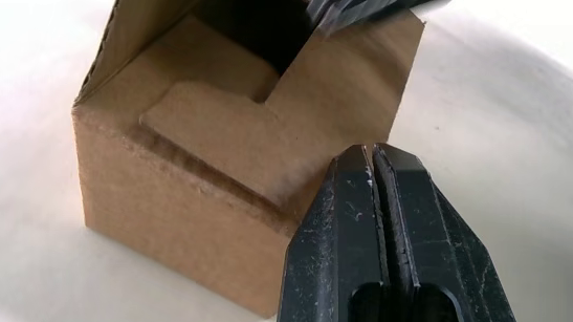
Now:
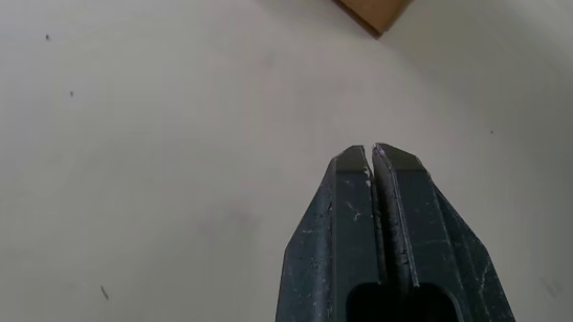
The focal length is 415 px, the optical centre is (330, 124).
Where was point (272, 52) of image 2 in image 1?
out of view
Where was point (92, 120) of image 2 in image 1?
out of view
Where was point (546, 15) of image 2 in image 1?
[471, 153]
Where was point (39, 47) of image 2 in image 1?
out of view
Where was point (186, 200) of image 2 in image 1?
out of view
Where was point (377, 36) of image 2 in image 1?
hidden
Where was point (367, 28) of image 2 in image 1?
hidden
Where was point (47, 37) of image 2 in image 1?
out of view
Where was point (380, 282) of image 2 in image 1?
on the gripper
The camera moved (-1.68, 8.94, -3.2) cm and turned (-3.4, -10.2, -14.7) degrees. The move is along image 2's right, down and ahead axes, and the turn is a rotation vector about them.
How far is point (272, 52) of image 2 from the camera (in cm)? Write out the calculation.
In image 1: out of view, so can't triangulate
Estimated depth ≈ 15.3 cm
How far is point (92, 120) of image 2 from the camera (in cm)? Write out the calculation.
In image 1: out of view, so can't triangulate
Estimated depth ≈ 11.7 cm
